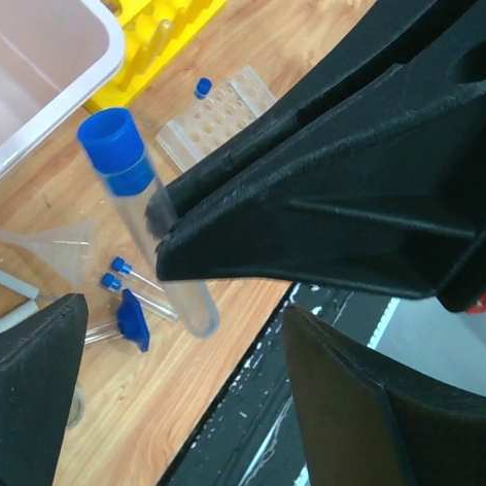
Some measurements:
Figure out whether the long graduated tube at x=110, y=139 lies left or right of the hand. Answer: For alignment with the long graduated tube at x=110, y=139, the direction of travel is left.
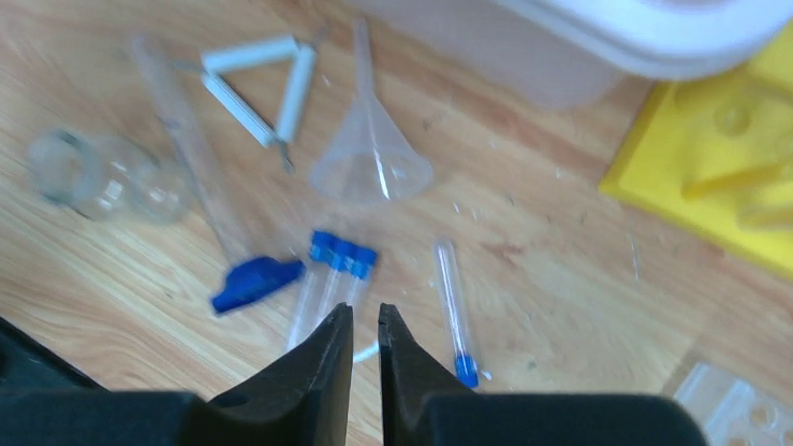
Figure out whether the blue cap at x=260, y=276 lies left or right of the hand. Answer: For alignment with the blue cap at x=260, y=276, the direction of travel is left.
